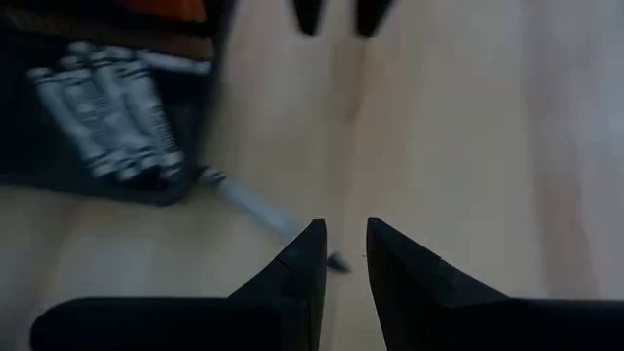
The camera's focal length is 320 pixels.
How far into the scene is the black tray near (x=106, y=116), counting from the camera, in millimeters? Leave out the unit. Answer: 168
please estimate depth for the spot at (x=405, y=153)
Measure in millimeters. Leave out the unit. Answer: 188
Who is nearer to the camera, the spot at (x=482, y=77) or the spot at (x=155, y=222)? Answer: spot at (x=155, y=222)
